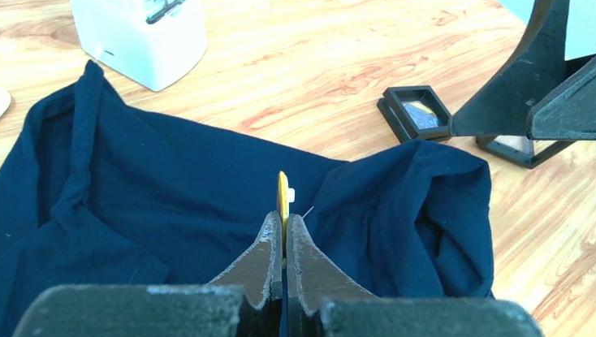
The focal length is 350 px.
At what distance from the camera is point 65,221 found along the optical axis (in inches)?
9.38

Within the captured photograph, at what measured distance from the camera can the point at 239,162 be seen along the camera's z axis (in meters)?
0.33

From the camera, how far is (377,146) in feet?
1.26

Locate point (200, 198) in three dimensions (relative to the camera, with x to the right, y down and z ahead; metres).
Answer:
(-0.081, 0.025, 0.288)

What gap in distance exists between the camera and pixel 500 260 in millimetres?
340

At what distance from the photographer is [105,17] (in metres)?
0.32

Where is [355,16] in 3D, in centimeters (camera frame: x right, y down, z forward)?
(8.1, -21.7, 51.0)

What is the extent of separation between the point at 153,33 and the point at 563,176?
48.1 cm

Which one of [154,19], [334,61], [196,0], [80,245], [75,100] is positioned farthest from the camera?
[334,61]

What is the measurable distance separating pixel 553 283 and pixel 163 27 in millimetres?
442

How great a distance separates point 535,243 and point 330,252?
243 mm

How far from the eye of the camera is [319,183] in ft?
1.08

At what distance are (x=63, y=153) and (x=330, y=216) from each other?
0.23 meters

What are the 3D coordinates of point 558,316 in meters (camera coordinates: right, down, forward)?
(0.239, 0.136, 0.321)

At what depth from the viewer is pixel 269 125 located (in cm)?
36.6

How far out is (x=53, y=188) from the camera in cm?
26.3

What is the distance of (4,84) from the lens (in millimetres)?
321

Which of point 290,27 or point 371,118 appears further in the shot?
point 290,27

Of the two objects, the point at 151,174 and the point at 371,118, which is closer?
the point at 151,174

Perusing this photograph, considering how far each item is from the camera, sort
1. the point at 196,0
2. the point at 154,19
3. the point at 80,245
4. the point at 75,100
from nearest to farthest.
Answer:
the point at 80,245, the point at 75,100, the point at 154,19, the point at 196,0

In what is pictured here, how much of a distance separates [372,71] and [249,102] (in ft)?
0.56

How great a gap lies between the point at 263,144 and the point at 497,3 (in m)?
0.55

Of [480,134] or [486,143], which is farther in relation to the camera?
[486,143]
